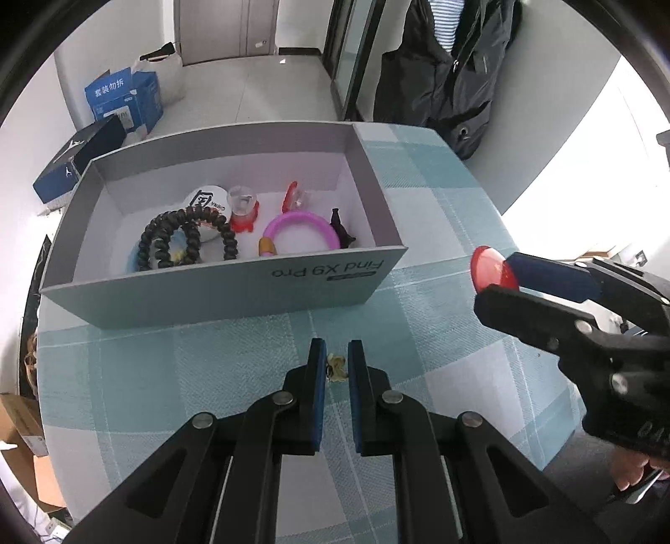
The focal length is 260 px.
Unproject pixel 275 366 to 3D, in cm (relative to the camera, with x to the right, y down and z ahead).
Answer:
(-3.2, 4.4, 13.2)

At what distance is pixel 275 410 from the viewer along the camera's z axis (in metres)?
0.072

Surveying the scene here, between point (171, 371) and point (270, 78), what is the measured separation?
172.2 cm

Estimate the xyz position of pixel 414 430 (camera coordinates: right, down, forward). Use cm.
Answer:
(2.3, 4.1, 6.2)

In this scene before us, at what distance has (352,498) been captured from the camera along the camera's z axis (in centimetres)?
10.6

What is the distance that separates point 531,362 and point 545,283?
0.313ft

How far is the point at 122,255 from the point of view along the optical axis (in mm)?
135

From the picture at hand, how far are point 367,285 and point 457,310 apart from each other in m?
0.080

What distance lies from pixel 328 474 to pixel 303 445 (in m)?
0.073

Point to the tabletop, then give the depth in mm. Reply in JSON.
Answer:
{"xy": [419, 335], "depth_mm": 154}

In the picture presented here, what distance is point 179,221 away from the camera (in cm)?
12.7

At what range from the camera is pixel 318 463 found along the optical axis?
0.372 ft

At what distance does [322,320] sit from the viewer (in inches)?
5.83

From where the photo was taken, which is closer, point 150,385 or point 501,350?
point 150,385

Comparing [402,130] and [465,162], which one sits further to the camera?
[465,162]

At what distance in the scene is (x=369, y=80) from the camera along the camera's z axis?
0.705m

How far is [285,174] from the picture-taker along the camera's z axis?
0.165 meters

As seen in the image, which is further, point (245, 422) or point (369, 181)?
point (369, 181)
